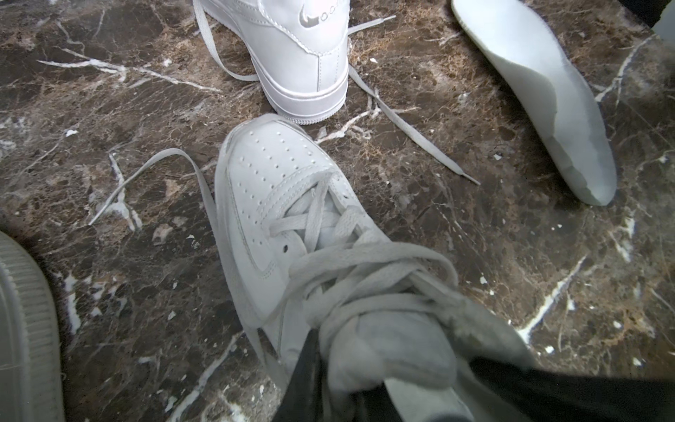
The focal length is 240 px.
distance camera to the loose white insole at pixel (529, 91): 22.5 centimeters
distant one of the shoe at pixel (270, 182), the spot at pixel (467, 260): the spot at pixel (467, 260)
distance from camera to the spot at pixel (571, 201): 22.6 centimeters
the spot at pixel (329, 213) distance from lens: 12.5 centimeters
distance the loose white insole at pixel (529, 91) to the shoe at pixel (270, 182): 25.6 centimeters
